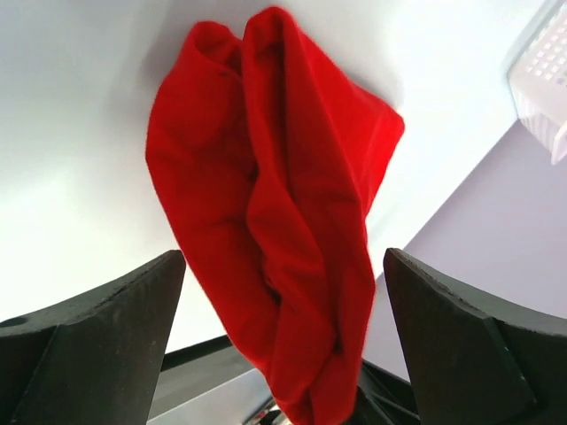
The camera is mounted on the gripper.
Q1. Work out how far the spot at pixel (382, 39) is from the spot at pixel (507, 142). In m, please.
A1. 0.627m

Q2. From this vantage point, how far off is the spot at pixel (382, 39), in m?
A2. 0.251m

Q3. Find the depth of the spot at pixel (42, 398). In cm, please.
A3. 6.6cm

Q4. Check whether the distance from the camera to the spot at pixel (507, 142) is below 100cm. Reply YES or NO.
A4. YES

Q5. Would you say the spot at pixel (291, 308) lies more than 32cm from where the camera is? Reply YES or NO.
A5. NO

